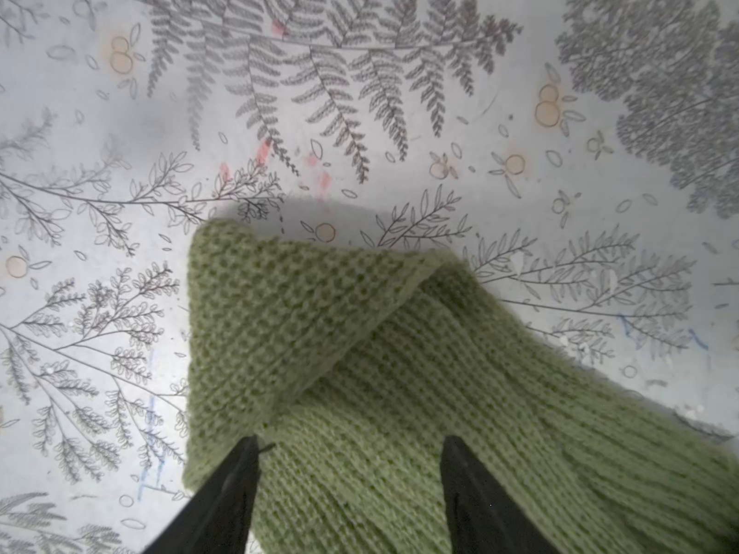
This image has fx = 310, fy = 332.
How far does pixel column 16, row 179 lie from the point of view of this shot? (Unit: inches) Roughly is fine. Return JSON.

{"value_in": 5}

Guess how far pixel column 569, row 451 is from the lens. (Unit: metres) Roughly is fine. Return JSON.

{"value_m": 0.15}

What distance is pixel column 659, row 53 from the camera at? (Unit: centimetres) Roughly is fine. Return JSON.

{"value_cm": 14}

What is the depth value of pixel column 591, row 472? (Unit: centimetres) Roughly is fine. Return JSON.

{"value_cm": 15}

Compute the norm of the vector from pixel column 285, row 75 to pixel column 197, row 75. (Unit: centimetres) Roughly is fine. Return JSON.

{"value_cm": 4}

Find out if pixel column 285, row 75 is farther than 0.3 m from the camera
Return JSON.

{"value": false}

